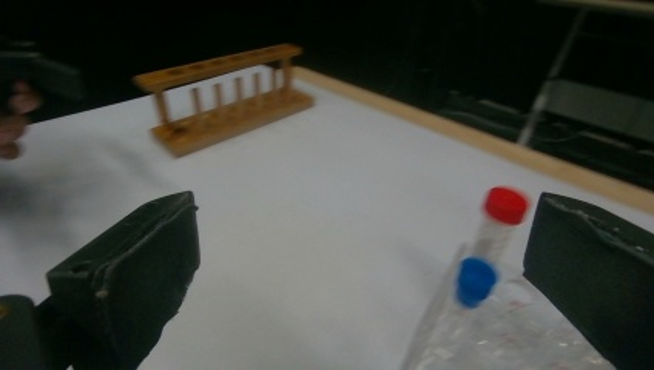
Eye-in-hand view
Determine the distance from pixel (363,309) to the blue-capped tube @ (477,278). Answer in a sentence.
My estimate is 5.2 inches.
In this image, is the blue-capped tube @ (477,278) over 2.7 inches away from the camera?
yep
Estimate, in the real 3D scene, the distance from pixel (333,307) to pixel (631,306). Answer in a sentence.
That's roughly 8.4 inches.
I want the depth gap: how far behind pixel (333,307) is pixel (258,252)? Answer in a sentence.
It's 1.6 inches deeper.
